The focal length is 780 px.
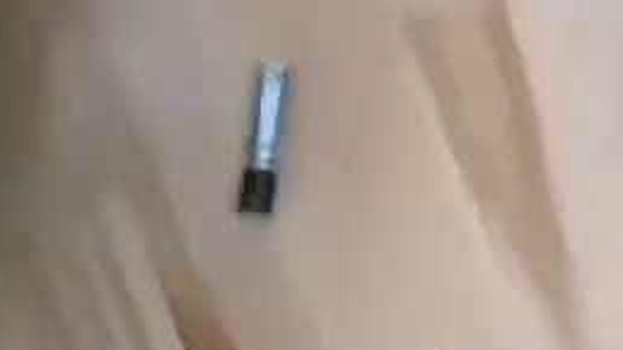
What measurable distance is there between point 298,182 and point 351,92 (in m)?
0.031

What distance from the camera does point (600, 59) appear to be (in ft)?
0.826

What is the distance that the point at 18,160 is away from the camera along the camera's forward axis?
0.221m

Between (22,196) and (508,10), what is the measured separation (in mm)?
154

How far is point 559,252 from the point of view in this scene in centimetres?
24.1

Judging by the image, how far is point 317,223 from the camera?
23.2cm

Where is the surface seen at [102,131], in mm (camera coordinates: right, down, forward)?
(-62, -13, 226)

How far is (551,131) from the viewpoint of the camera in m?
0.246

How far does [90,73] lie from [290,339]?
98 millimetres

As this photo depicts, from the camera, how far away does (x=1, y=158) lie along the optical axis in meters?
0.221

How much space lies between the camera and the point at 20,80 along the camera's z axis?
225 millimetres

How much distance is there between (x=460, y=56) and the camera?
0.246 metres

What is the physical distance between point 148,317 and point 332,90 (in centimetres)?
8.6

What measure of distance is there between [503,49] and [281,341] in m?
0.109

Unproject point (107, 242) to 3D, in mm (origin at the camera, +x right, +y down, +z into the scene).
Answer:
(-60, 20, 222)

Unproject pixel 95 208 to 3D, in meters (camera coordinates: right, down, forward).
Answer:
(-0.063, 0.010, 0.223)

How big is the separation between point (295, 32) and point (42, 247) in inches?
3.85

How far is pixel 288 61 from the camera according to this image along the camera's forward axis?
23.8 centimetres
